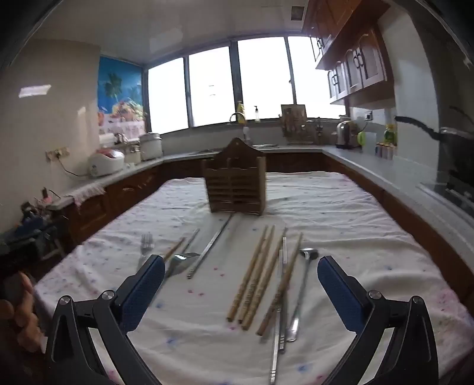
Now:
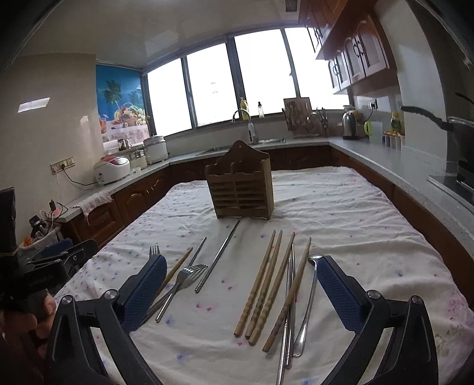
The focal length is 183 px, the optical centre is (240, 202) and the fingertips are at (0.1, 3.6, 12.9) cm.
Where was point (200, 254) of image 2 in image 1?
[192, 244]
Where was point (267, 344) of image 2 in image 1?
[260, 328]
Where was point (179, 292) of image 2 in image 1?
[170, 277]
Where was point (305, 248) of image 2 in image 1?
[297, 242]
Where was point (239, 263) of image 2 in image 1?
[231, 252]
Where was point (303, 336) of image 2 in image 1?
[296, 322]
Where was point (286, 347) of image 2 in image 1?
[280, 333]
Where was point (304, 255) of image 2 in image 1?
[295, 248]
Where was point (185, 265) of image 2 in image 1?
[177, 253]
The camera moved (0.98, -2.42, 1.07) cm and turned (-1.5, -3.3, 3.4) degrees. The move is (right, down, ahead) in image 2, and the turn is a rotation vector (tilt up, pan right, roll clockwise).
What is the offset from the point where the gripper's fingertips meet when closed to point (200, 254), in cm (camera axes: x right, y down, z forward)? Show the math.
Match in image 1: (192, 244)
Lens distortion: too large to triangulate
Estimated depth ≈ 33.5 cm
Right of the camera ≈ -7.7 cm
Down from the camera ≈ 10.0 cm
Offset = (right, down, depth) − fingertips = (-7.7, 10.0, 33.5) − (0.1, 3.6, 12.9) = (-7.8, 6.4, 20.6) cm
Between the fingers? no
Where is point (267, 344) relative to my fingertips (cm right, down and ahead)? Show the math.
Match in image 1: (260, 328)
Lens distortion: too large to triangulate
Estimated depth ≈ 15.0 cm
Right of the camera ≈ 2.9 cm
Down from the camera ≈ 15.2 cm
Offset = (right, down, depth) − fingertips = (2.9, 15.2, 15.0) − (0.1, 3.6, 12.9) = (2.8, 11.6, 2.1) cm
Between the fingers? no
